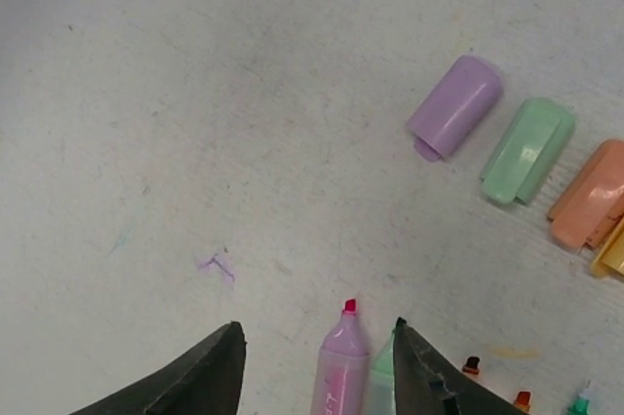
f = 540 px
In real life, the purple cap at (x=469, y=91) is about 5 cm long.
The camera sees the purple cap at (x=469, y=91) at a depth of 23 cm.
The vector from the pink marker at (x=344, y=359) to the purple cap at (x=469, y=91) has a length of 13 cm.
